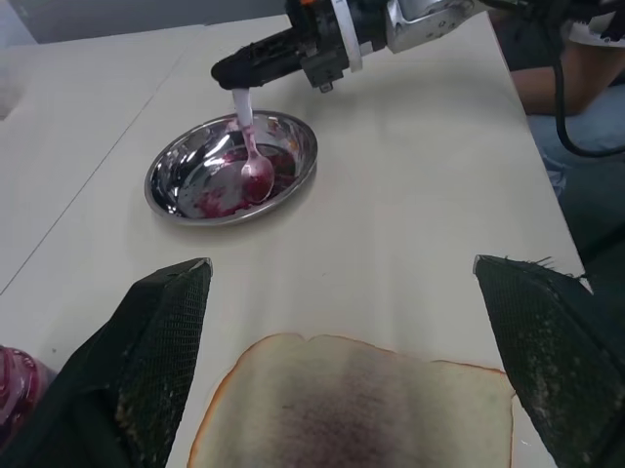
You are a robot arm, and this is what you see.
| d(the jam-smeared steel dish at x=185, y=200, the surface at x=559, y=353) (inches) | 11 |
| depth of the spoon at x=251, y=156 (inches) | 13 |
| nearer the camera, the surface at x=269, y=243 or the surface at x=264, y=121 | surface at x=269, y=243 |
| measured depth of the jam-smeared steel dish at x=185, y=200 (inches) | 12 |
| sensor-to-surface at x=247, y=199 distance (inches) | 12 |
